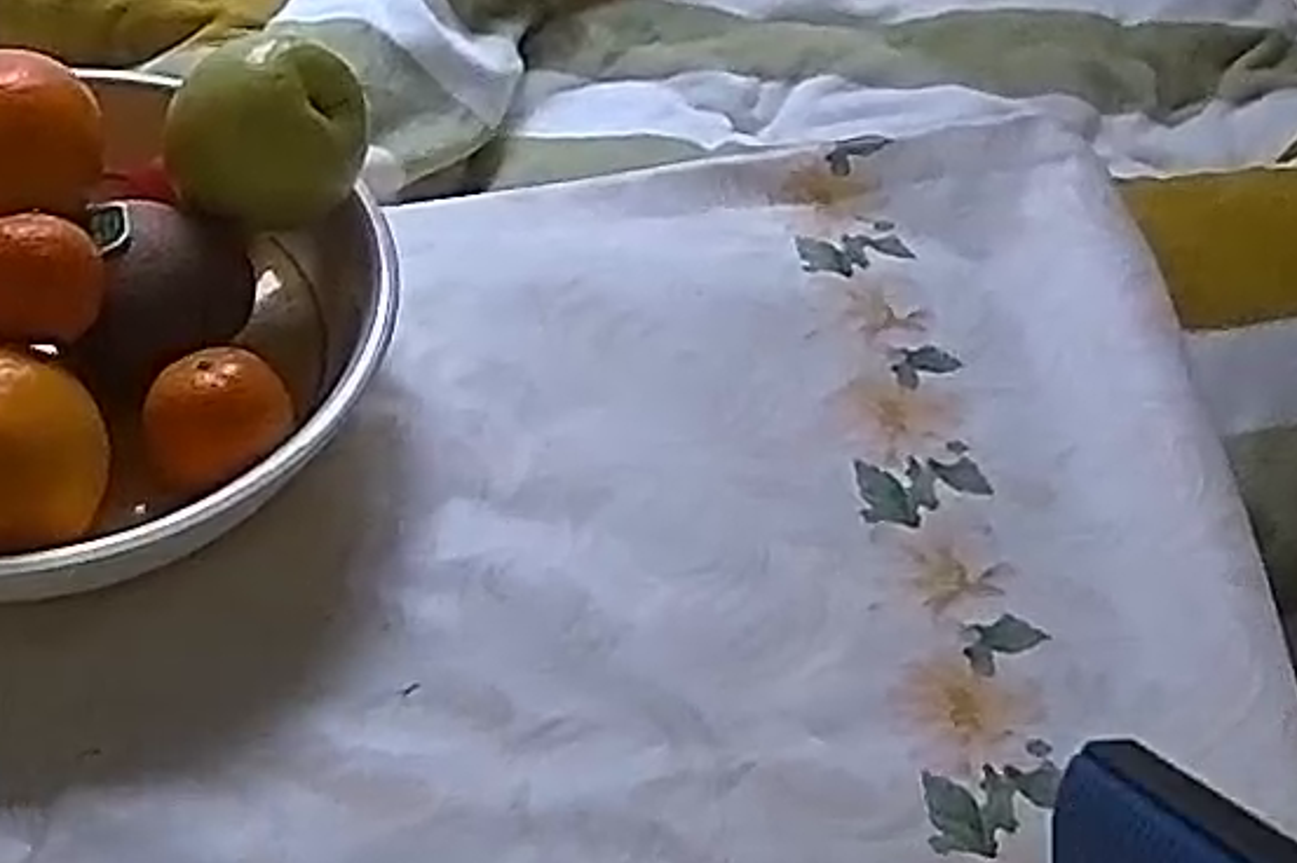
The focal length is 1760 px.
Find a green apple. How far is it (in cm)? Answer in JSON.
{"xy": [268, 113], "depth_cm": 44.0}
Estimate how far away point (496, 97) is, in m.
0.871
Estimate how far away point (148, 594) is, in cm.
40.8
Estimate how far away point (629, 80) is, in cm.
92.4
